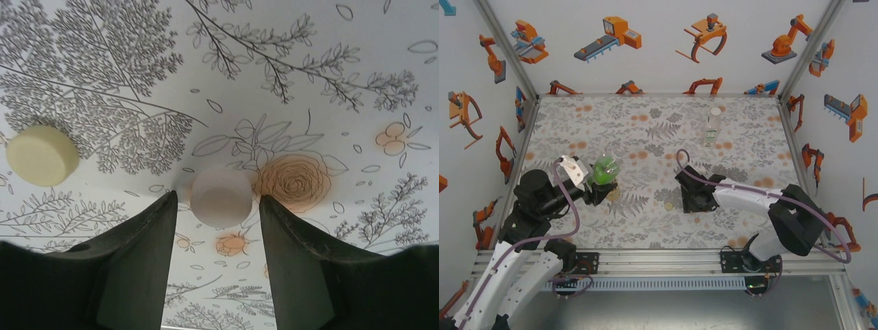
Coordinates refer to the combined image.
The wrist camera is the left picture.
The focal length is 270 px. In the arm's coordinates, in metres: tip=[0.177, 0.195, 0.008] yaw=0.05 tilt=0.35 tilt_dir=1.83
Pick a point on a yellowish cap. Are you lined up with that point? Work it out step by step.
Yellowish cap: pixel (42, 155)
Spot straight below the gripper: (217, 198)
Offset right in the image ≈ -0.085 m
Offset up in the image ≈ 0.029 m
Image right, in the arm's axes = (cos(yaw), sin(yaw)) = (cos(0.05), sin(0.05)) = (0.999, 0.050)
Image up, in the arm's axes = (-sin(yaw), cos(yaw)) = (-0.050, 0.999)
Move = offset right × image right + offset up × image up = -0.085 × (0.999, 0.050) + 0.029 × (-0.050, 0.999) = (-0.086, 0.025) m
Goal = tip + move = (0.177, 0.195) + (-0.086, 0.025) = (0.091, 0.220) m
Length of the move = √((-0.086)² + 0.025²) = 0.090 m
Lined up (within 0.02 m)? 0.090 ≥ 0.02, so no
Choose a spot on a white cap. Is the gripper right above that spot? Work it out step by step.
White cap: pixel (221, 196)
Spot straight below the gripper: (217, 198)
Offset right in the image ≈ 0.003 m
Offset up in the image ≈ 0.011 m
Image right, in the arm's axes = (cos(yaw), sin(yaw)) = (cos(0.05), sin(0.05)) = (0.999, 0.050)
Image up, in the arm's axes = (-sin(yaw), cos(yaw)) = (-0.050, 0.999)
Move = offset right × image right + offset up × image up = 0.003 × (0.999, 0.050) + 0.011 × (-0.050, 0.999) = (0.002, 0.011) m
Goal = tip + move = (0.177, 0.195) + (0.002, 0.011) = (0.179, 0.206) m
Length of the move = √(0.002² + 0.011²) = 0.011 m
Lined up (within 0.02 m)? 0.011 < 0.02, so yes
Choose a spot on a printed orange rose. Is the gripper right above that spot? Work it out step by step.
Printed orange rose: pixel (296, 182)
Spot straight below the gripper: (217, 198)
Offset right in the image ≈ 0.042 m
Offset up in the image ≈ 0.012 m
Image right, in the arm's axes = (cos(yaw), sin(yaw)) = (cos(0.05), sin(0.05)) = (0.999, 0.050)
Image up, in the arm's axes = (-sin(yaw), cos(yaw)) = (-0.050, 0.999)
Move = offset right × image right + offset up × image up = 0.042 × (0.999, 0.050) + 0.012 × (-0.050, 0.999) = (0.041, 0.014) m
Goal = tip + move = (0.177, 0.195) + (0.041, 0.014) = (0.218, 0.209) m
Length of the move = √(0.041² + 0.014²) = 0.043 m
Lined up (within 0.02 m)? 0.043 ≥ 0.02, so no
